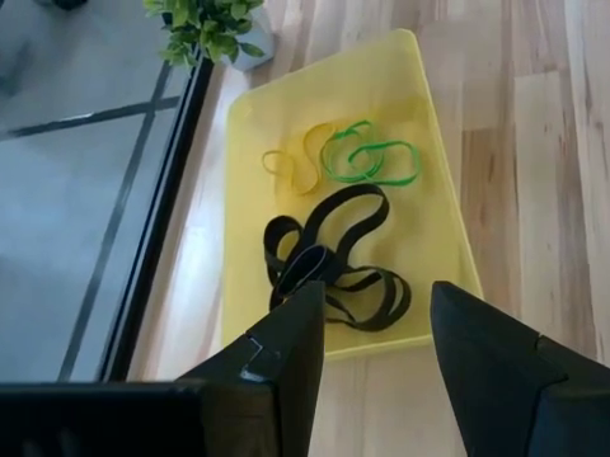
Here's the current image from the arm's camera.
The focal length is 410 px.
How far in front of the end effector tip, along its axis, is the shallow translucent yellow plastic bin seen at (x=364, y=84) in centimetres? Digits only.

31.7

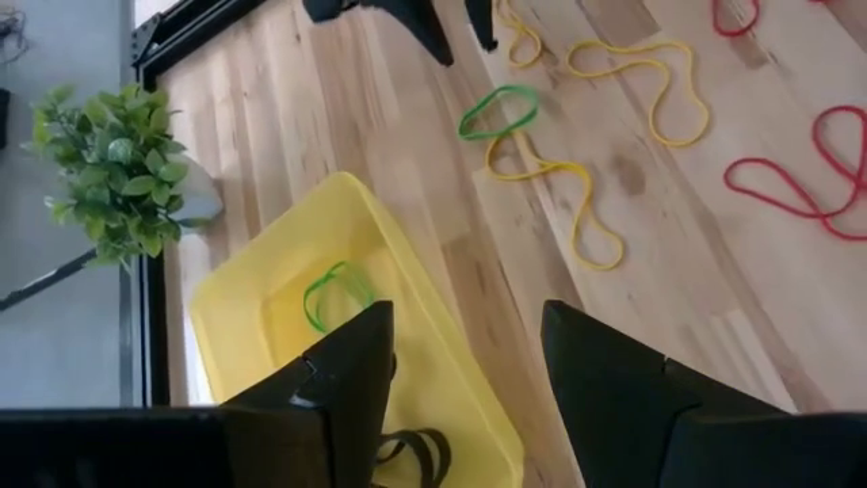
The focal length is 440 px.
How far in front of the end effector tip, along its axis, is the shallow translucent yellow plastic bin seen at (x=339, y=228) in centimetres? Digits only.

27.7

